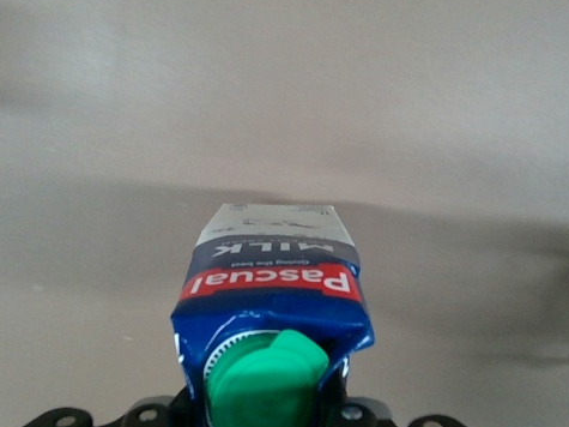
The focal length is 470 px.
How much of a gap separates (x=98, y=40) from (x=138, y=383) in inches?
11.27

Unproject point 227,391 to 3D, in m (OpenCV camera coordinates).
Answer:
(-0.015, 0.047, 0.121)

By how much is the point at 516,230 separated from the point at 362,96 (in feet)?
0.566

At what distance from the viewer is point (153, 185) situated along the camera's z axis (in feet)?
1.229

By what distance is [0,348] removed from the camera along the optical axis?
40.5 cm

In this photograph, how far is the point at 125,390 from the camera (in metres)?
0.414

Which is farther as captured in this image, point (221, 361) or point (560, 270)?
point (560, 270)

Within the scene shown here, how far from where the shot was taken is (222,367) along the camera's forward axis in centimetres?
12.3

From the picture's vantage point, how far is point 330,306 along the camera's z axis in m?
0.134

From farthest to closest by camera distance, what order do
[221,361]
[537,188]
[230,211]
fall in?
[537,188] > [230,211] > [221,361]

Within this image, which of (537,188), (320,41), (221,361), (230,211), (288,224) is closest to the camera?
(221,361)

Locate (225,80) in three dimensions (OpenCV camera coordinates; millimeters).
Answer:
(-45, -101, 357)

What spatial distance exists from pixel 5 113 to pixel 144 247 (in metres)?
0.146

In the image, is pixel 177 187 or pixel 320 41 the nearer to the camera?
pixel 320 41

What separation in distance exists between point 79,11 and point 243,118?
0.466 ft

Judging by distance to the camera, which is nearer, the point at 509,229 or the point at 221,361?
the point at 221,361

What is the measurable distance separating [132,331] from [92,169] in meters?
0.141

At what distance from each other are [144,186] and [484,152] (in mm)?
274

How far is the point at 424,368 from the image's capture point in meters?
0.409

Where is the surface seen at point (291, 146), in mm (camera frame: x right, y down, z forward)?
(6, -52, 368)

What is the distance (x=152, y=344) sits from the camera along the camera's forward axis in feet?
1.326

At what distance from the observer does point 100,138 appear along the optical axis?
0.367 m

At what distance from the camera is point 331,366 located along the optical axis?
0.424ft
